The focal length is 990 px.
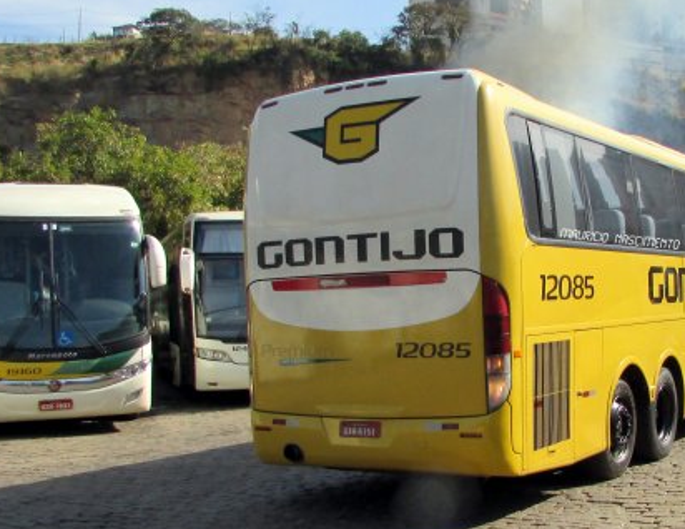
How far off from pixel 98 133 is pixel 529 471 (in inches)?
1048

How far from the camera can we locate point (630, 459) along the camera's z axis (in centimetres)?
918

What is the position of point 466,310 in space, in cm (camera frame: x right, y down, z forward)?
(86, 32, 684)

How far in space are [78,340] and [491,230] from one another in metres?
7.45

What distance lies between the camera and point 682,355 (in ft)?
33.2

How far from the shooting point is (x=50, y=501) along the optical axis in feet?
28.6

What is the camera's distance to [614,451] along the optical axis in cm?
862

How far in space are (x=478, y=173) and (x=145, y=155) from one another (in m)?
25.8

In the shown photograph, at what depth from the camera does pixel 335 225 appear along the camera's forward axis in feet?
24.5

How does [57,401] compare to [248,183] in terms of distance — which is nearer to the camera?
[248,183]

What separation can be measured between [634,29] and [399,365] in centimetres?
2195

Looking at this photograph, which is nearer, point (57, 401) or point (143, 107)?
point (57, 401)

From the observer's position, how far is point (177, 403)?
17.1 metres

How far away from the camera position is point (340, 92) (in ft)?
25.1

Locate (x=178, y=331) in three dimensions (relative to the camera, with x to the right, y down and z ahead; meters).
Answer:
(-2.92, 1.20, 17.87)

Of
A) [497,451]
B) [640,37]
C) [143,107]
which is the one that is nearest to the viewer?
[497,451]

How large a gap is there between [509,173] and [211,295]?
9.71 metres

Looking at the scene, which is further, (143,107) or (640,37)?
(143,107)

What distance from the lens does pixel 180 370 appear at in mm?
17607

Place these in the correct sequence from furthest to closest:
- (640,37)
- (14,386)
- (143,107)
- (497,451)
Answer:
(143,107)
(640,37)
(14,386)
(497,451)

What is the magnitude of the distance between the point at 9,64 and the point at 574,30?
46727mm

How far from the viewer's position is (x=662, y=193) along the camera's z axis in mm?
10001

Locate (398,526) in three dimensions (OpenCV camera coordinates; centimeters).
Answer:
(41, 193, 739)
